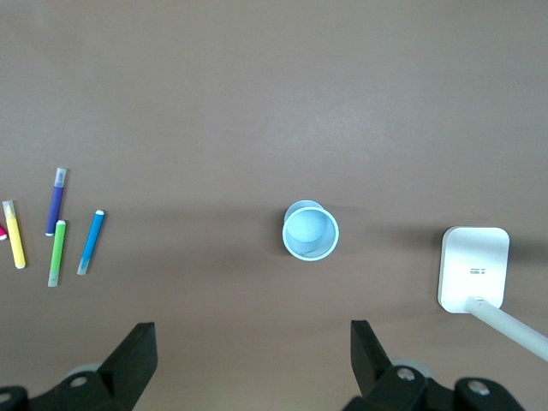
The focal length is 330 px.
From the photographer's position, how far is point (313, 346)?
2.168ft

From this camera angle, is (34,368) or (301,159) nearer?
(301,159)

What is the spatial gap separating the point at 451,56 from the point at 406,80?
8.9cm

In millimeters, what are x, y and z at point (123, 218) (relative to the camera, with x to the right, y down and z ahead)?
(-291, 23, 631)

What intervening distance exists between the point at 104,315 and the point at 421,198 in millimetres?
661

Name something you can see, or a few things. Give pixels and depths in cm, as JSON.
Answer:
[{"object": "blue marker", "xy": [92, 241], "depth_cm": 62.6}, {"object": "blue cup", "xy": [309, 230], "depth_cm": 61.7}]

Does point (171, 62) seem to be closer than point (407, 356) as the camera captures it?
Yes

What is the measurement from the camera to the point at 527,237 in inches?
24.65

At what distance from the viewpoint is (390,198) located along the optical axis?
62.0cm

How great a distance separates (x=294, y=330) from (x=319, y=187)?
11.27 inches

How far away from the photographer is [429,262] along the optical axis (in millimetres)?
635

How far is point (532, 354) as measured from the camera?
657mm

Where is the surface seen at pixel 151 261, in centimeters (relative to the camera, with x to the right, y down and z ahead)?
(-24.1, 10.6, 64.1)

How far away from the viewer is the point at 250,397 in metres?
0.678

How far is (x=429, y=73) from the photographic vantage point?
589 millimetres

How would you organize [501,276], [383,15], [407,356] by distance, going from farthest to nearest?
[407,356]
[501,276]
[383,15]

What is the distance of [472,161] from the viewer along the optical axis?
609 millimetres

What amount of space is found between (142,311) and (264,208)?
31.9 cm
